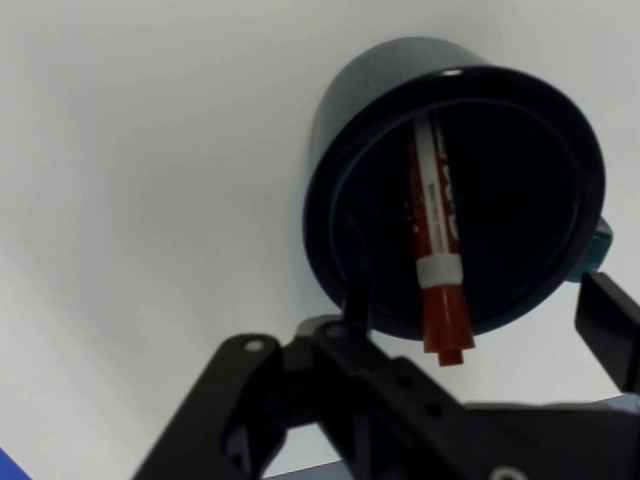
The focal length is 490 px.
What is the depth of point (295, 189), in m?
0.246
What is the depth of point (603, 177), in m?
0.164
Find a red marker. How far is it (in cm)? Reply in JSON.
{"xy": [447, 329], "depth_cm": 17.0}
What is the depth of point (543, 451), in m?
0.085
